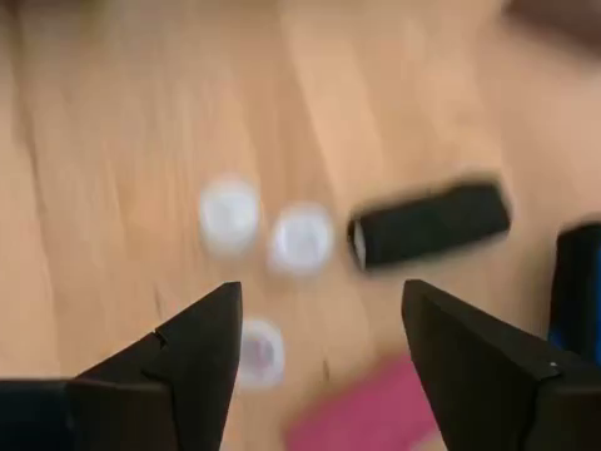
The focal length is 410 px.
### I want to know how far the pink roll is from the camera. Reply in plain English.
Maybe 237 millimeters.

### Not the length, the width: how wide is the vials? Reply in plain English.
I'd put it at 42 millimeters.

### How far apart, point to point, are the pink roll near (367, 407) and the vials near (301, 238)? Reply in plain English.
That's roughly 110 millimeters.

